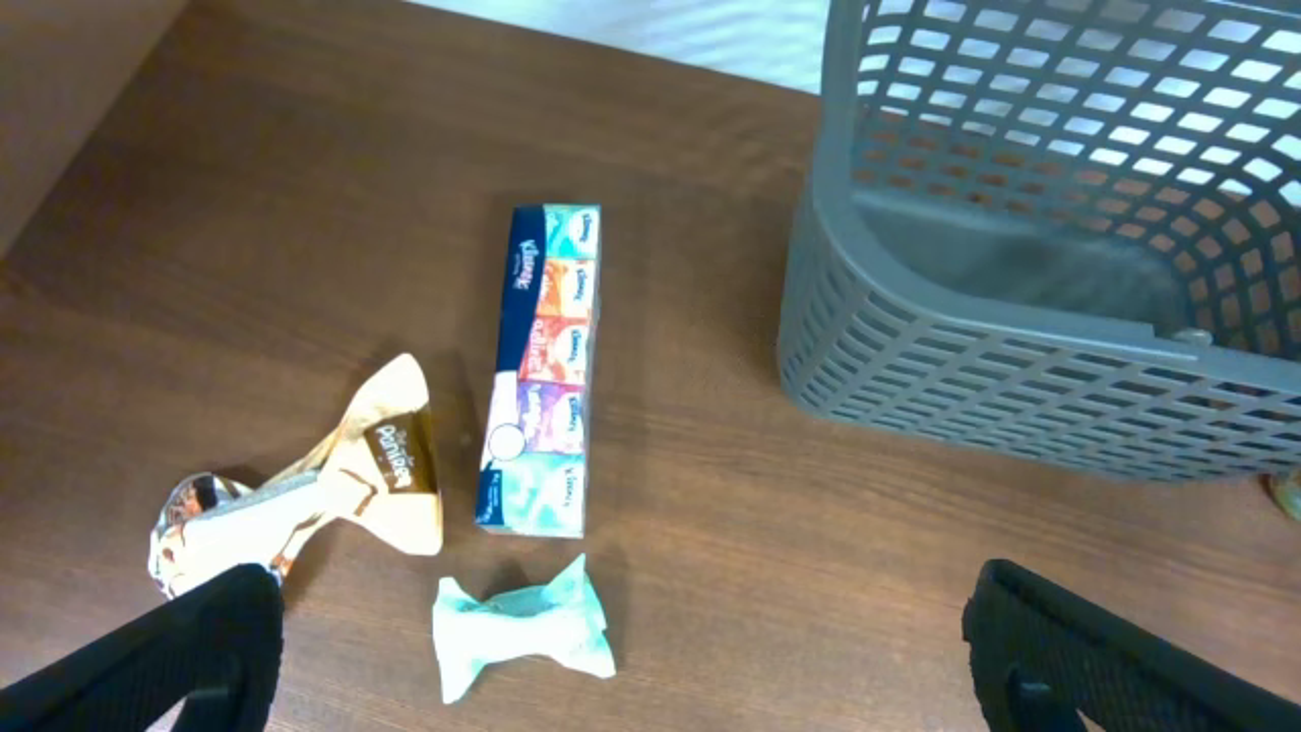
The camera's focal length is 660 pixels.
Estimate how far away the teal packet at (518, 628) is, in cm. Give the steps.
Physical span: about 11.5 cm
Endpoints: (433, 642), (604, 615)
Span in pixels = sqrt((604 - 433)^2 + (642 - 615)^2) = 173 px
Depth = focal length * physical span / span in pixels = 660 * 11.5 / 173 = 43.9 cm
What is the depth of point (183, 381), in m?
0.529
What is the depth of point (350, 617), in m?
0.472
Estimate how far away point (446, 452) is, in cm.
52.2
